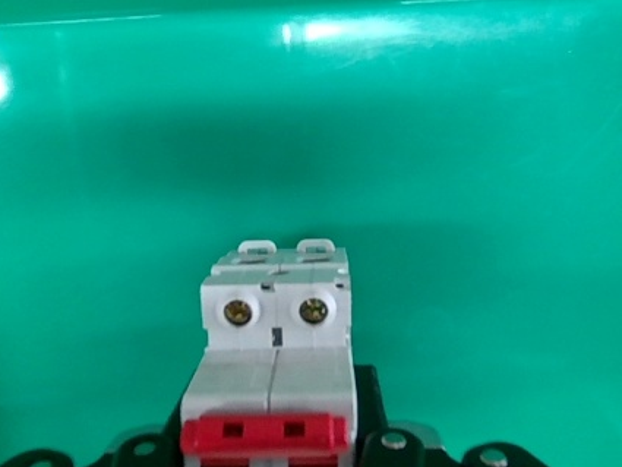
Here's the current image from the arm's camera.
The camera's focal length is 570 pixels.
Which object lies further away from the lens, the surface at x=433, y=325 or the surface at x=581, y=16? Reply in plain English.
Comparing the surface at x=581, y=16 and the surface at x=433, y=325, the more distant object is the surface at x=433, y=325.

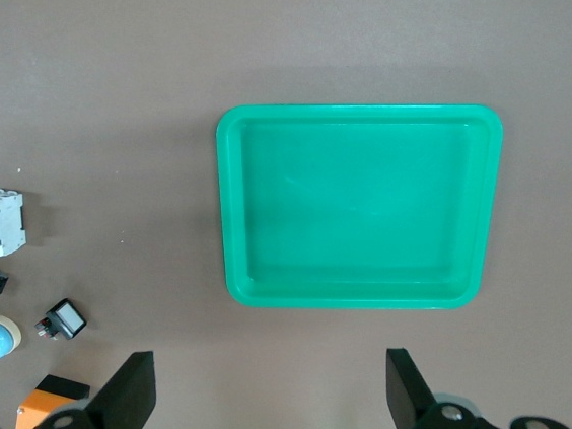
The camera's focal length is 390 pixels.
Which object lies further away from the lens, the surface at x=41, y=383 or the surface at x=500, y=95? Reply in plain English.
Comparing the surface at x=500, y=95 and the surface at x=41, y=383, the more distant object is the surface at x=41, y=383.

